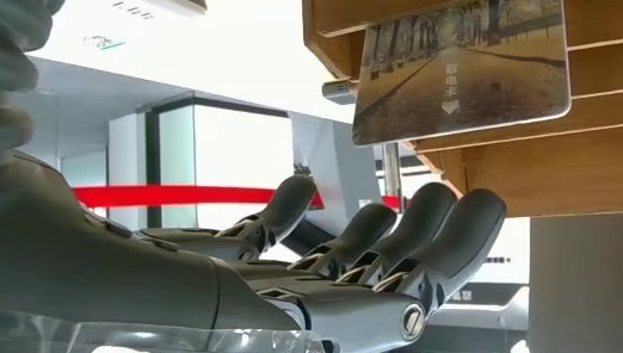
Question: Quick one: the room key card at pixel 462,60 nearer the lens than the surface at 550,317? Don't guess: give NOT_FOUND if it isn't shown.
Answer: yes

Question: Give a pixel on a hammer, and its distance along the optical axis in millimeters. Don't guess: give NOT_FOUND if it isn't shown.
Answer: NOT_FOUND

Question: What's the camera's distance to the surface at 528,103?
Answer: about 107 millimeters

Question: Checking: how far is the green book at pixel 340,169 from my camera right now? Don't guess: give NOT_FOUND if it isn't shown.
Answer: NOT_FOUND

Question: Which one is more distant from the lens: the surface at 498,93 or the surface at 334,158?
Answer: the surface at 334,158

